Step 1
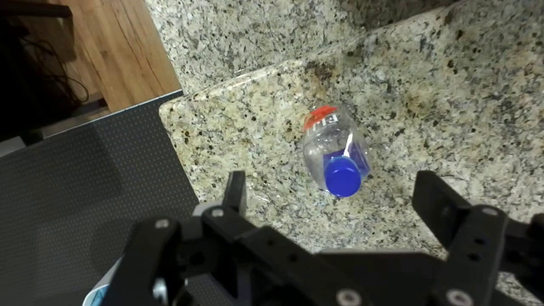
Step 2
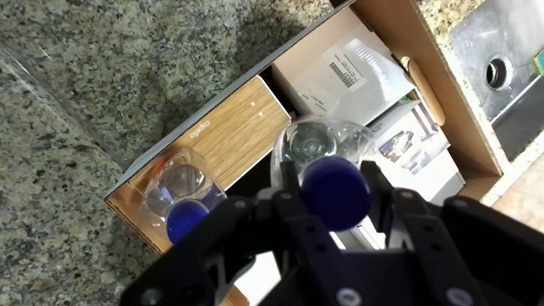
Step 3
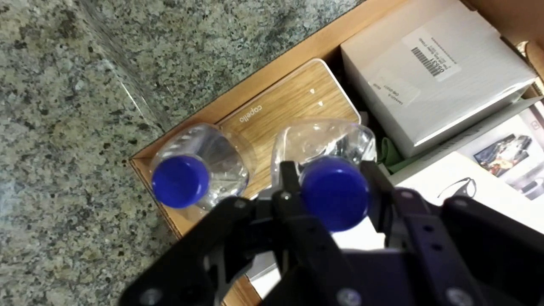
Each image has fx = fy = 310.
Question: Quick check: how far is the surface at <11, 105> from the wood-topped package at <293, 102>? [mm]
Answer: 365 millimeters

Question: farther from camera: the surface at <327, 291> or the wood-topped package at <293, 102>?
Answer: the wood-topped package at <293, 102>

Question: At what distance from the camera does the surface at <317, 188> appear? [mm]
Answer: 142 millimeters

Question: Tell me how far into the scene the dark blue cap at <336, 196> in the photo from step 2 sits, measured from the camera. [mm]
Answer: 142 millimeters

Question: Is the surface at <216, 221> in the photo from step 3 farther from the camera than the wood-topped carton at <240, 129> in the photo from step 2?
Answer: no

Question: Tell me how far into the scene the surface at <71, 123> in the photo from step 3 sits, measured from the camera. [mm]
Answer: 405 millimeters

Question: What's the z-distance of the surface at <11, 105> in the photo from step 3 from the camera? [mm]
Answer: 404 millimeters

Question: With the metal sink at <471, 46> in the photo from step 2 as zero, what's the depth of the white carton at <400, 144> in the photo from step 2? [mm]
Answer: -520 millimeters

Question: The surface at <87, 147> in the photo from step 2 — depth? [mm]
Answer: 395 millimeters

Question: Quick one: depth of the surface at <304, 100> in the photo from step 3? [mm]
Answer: 352 millimeters

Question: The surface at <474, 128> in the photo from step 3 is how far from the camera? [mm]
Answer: 336 millimeters

